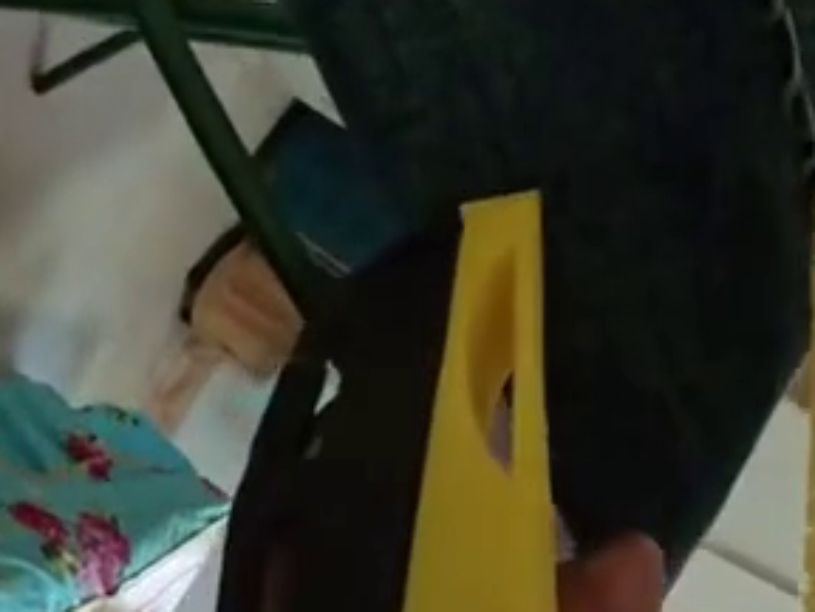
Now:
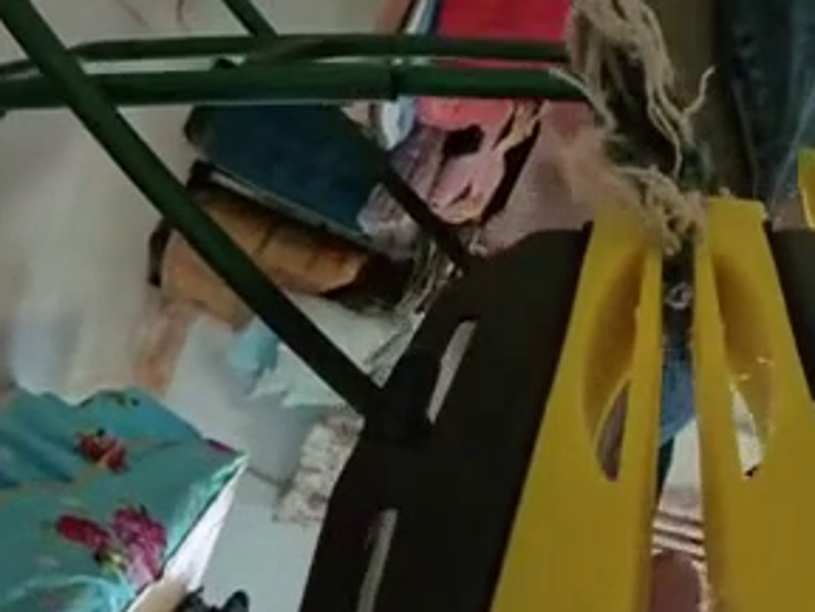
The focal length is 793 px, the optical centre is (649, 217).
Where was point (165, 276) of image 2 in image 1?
[197, 315]
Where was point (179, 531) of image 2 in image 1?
[146, 554]
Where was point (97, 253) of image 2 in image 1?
[133, 273]
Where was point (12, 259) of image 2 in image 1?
[43, 243]
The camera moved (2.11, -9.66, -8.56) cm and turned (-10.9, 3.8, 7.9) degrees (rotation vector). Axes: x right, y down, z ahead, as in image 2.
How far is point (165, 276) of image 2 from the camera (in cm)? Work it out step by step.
In image 1: (197, 315)
Lens distortion: too large to triangulate
Depth by eye ≈ 205.4 cm
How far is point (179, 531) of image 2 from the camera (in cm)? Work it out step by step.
In image 1: (146, 554)
Lens distortion: too large to triangulate
Depth by eye ≈ 105.0 cm
